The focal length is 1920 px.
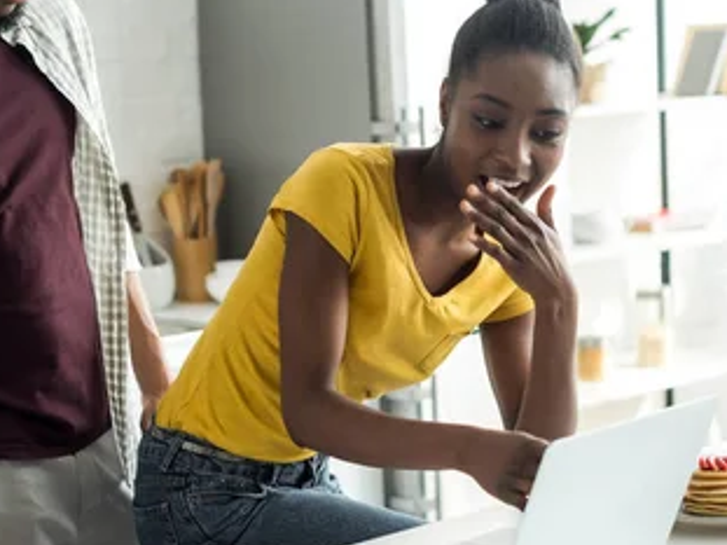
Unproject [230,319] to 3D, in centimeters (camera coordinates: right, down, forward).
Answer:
(-16, 6, 232)

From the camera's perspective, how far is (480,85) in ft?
7.16

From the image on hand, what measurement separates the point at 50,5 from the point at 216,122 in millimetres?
1836

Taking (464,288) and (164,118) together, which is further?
(164,118)

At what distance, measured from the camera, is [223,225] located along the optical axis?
14.6ft

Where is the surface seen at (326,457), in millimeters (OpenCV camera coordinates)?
(-45, 223, 2319)

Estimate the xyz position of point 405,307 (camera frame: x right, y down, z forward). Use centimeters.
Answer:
(5, 4, 223)

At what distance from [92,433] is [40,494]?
0.37ft

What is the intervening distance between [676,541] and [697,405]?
0.26 metres

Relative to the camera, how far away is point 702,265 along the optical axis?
5574 mm

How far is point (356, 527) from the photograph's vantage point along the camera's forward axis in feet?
7.35

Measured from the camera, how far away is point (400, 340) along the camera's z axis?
2.28 m

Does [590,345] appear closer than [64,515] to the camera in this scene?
No

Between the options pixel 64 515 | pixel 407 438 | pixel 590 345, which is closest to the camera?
pixel 407 438

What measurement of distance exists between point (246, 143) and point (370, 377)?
2091 mm

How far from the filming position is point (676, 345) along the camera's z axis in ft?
18.4

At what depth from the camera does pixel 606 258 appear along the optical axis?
5.18 m

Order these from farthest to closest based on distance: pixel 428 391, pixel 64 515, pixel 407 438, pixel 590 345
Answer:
pixel 590 345 > pixel 428 391 > pixel 64 515 > pixel 407 438

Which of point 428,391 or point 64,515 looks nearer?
point 64,515

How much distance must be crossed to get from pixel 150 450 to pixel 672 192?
353cm

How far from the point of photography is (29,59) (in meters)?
2.49

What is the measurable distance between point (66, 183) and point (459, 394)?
6.16ft

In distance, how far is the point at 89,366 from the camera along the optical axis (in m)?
2.55
